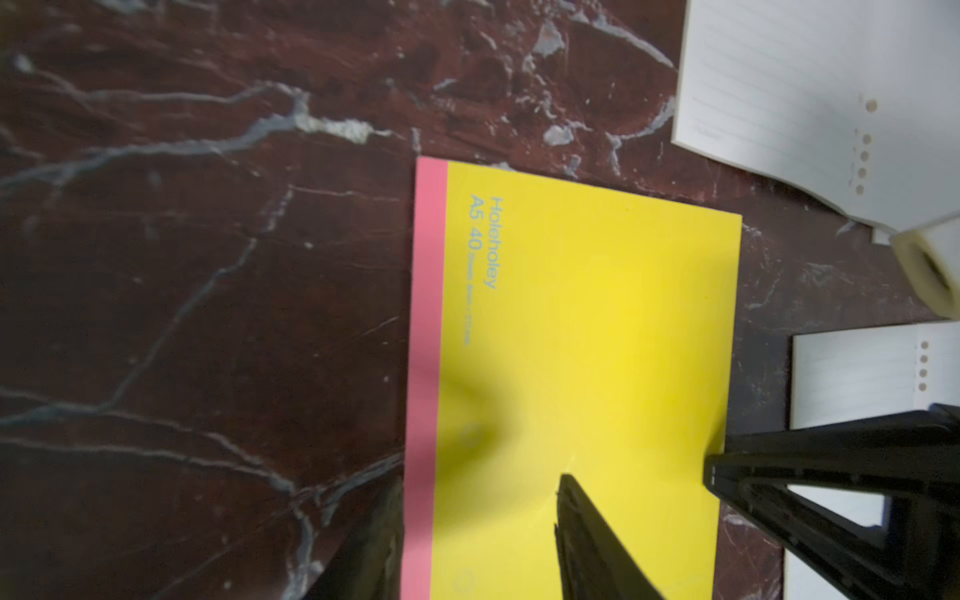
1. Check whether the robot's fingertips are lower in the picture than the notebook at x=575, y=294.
Yes.
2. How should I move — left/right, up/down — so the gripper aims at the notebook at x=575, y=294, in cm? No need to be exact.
Right: 4cm and up: 3cm.
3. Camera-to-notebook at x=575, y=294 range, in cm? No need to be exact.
13cm.
